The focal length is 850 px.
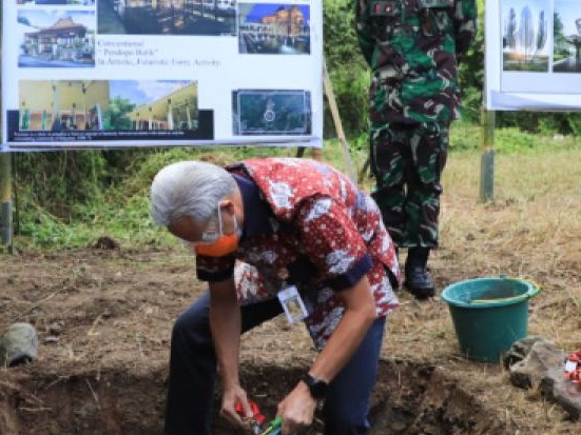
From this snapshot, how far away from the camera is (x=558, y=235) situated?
18.5ft

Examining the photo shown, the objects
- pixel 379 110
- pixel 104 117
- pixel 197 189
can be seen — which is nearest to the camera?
pixel 197 189

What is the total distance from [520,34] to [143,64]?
103 inches

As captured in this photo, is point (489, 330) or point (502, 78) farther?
point (502, 78)

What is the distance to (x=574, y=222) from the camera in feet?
19.5

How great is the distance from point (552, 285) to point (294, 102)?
6.86 feet

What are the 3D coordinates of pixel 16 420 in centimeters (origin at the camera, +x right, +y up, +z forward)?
(-106, -79, 324)

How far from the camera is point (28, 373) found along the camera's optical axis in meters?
3.41

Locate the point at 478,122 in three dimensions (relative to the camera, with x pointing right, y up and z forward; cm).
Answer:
(325, 168, 1551)

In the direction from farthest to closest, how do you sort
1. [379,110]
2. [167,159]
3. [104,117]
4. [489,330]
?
[167,159] → [104,117] → [379,110] → [489,330]

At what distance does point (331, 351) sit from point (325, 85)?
12.7 ft

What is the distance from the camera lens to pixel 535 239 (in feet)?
18.5

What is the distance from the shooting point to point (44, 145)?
17.7ft

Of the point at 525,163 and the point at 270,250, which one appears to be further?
the point at 525,163

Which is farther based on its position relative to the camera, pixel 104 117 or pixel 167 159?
pixel 167 159

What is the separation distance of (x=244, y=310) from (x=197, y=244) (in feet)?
1.93

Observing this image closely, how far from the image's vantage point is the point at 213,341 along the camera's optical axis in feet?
9.20

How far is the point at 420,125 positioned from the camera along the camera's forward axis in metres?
4.42

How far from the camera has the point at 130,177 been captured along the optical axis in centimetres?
766

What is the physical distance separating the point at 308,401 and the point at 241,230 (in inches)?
20.3

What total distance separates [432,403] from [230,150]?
5691 mm

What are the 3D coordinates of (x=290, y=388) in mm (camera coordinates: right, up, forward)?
(-7, -707, 3611)

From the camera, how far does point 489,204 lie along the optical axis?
6.97m
